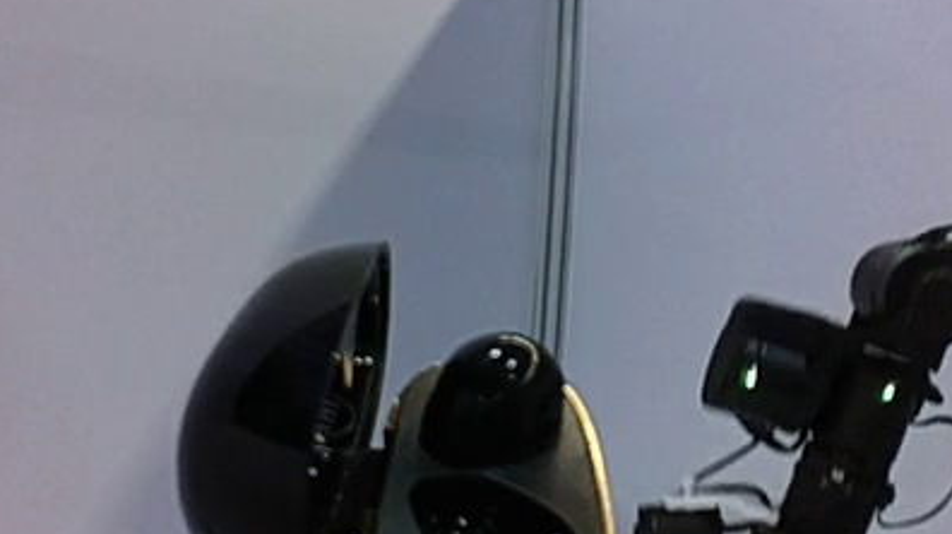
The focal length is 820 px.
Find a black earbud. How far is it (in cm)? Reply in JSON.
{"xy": [496, 395], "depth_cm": 8.6}
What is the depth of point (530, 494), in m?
0.079
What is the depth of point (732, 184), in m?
0.910
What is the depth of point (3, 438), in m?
0.532
